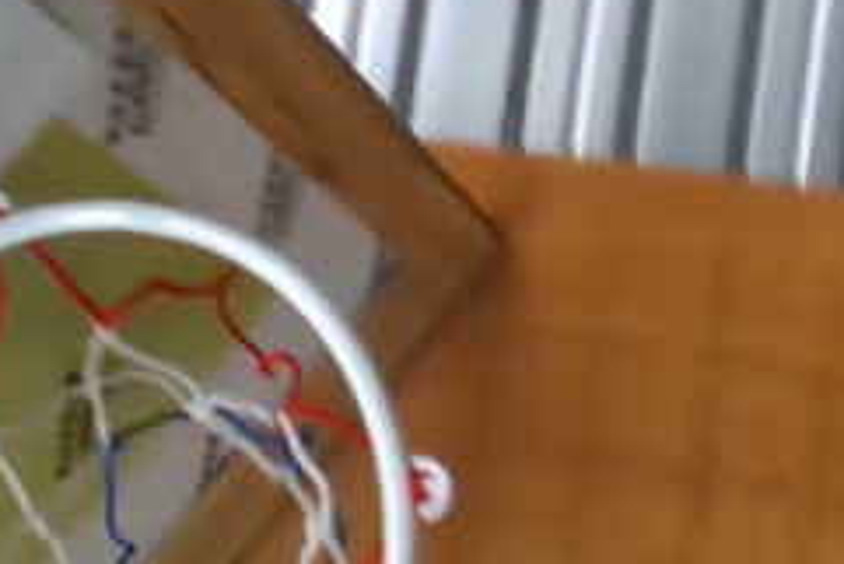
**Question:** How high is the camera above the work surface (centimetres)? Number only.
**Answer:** 53.3

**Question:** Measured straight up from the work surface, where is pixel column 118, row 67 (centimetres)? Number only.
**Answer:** 18.5

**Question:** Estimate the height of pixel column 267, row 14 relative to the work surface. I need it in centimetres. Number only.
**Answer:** 17.3

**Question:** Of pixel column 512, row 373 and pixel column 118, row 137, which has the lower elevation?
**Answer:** pixel column 512, row 373

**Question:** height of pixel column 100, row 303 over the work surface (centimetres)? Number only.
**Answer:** 16.3

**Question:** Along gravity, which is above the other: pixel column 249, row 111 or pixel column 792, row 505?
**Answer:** pixel column 249, row 111

